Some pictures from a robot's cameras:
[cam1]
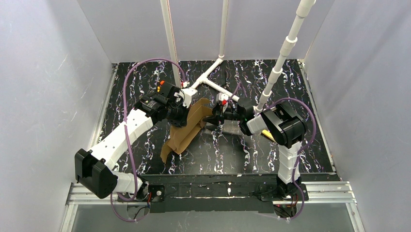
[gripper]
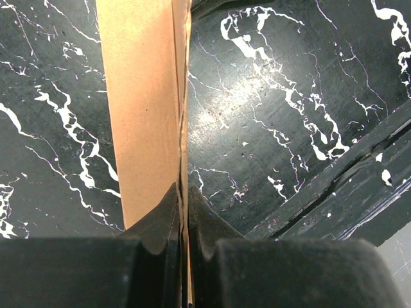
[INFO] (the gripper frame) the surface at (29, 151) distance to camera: 274mm.
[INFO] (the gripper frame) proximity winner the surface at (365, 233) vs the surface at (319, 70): The surface at (319, 70).
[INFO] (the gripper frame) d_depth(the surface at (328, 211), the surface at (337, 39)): 63mm.
